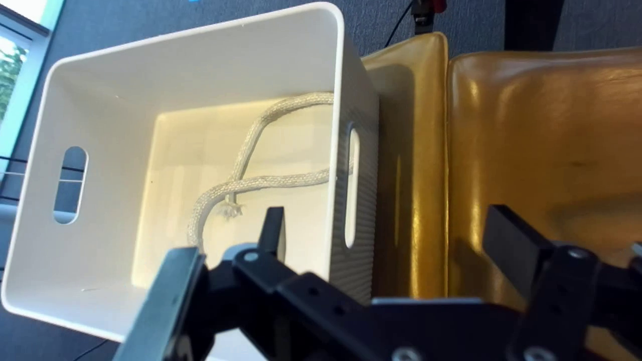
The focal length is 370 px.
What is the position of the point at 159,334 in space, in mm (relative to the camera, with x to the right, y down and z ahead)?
(-35, 34, 80)

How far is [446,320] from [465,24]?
4.153ft

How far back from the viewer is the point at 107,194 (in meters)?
0.508

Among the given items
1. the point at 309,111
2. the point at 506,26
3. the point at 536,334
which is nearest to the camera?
the point at 536,334

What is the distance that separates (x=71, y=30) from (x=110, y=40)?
0.397 meters

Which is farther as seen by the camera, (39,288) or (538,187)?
(39,288)

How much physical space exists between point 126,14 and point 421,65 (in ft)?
6.571

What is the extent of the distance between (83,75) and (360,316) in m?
0.508

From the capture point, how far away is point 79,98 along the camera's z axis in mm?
471

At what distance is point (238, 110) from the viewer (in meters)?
0.519

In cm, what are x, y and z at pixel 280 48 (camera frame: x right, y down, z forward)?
(-4.0, -13.3, 37.0)

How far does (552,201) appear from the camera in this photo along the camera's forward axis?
34.7 centimetres

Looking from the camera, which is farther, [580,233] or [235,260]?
[580,233]

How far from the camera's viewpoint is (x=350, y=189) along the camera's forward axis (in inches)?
13.48

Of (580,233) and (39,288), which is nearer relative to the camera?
(580,233)

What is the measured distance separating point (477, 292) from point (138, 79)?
46.1cm

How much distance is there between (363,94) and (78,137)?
37.3cm

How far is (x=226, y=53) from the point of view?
1.278 ft

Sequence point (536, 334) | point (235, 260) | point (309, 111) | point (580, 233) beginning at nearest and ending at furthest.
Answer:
point (536, 334), point (235, 260), point (580, 233), point (309, 111)

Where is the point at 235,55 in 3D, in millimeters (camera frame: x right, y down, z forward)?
(-91, -133, 393)

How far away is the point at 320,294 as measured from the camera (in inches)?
3.55

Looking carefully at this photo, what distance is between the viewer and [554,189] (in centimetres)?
34.9

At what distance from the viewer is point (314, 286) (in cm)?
9.3
